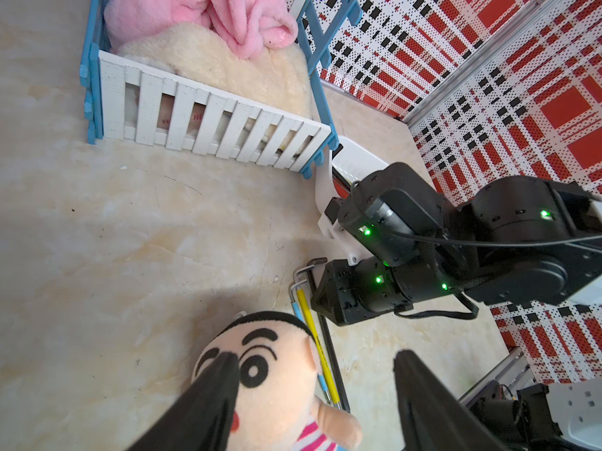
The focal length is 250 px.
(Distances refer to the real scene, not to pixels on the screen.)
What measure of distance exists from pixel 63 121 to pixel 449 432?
1.342 feet

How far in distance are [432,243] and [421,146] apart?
0.843m

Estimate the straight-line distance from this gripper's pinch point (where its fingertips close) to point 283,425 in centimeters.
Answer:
13.8

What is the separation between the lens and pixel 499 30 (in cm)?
70.0

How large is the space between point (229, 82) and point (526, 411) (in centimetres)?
61.7

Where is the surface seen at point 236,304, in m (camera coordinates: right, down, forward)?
(-0.077, 0.089, 0.310)

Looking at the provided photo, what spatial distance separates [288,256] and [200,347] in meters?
0.158

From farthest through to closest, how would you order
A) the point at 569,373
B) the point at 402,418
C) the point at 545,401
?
1. the point at 569,373
2. the point at 545,401
3. the point at 402,418

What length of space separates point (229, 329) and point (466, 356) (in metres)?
0.523

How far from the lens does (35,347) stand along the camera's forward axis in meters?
0.213

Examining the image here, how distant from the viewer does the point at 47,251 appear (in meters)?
0.239

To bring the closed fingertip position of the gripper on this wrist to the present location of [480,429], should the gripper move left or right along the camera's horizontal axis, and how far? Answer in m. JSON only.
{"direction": "right", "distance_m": 0.038}

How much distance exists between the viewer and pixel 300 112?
1.307ft

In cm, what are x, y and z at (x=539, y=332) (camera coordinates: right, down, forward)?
(62.4, 26.1, 63.4)

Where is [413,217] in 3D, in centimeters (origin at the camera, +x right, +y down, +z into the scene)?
(8.5, -0.6, 18.6)

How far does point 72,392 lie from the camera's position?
0.699 ft

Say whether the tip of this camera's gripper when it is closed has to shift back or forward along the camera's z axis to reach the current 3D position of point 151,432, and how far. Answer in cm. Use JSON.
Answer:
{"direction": "back", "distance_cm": 3.5}

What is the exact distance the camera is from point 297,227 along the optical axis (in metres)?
0.410

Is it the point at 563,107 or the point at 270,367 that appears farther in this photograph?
the point at 563,107

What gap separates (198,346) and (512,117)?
3.004ft

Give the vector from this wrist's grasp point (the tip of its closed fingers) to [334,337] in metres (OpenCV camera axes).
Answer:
(0.044, 0.101, 0.267)

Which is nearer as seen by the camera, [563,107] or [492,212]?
[492,212]

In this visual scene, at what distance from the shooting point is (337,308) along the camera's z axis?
0.890 feet

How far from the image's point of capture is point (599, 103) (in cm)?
55.1

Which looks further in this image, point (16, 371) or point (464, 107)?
point (464, 107)

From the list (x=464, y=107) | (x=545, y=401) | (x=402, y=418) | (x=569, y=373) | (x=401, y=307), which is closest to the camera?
(x=402, y=418)

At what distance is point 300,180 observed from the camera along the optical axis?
45.9cm
